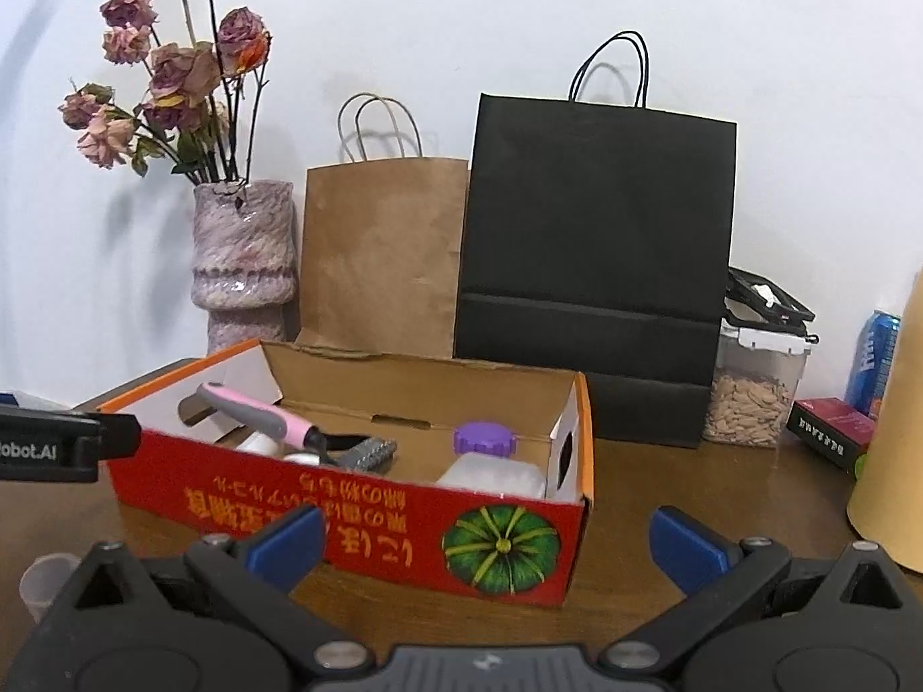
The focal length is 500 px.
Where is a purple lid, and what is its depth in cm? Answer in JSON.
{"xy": [484, 439], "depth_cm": 41.3}
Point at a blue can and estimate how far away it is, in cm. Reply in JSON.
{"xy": [872, 357], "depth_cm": 48.0}
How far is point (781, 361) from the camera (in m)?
0.442
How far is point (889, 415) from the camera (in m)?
0.293
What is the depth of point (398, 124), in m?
0.526
